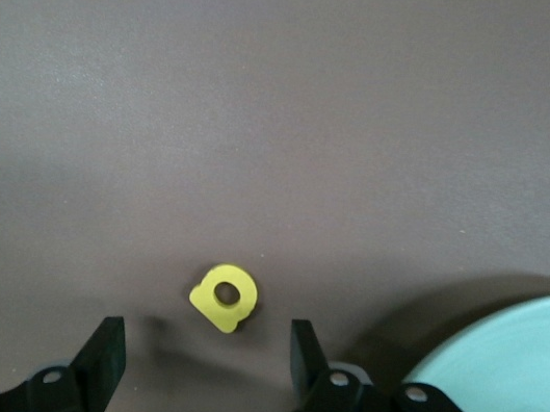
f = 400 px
How much space is there between your fingertips and the round pale mint-green plate at (500, 367) in mm? Tell me briefly.
122 mm.
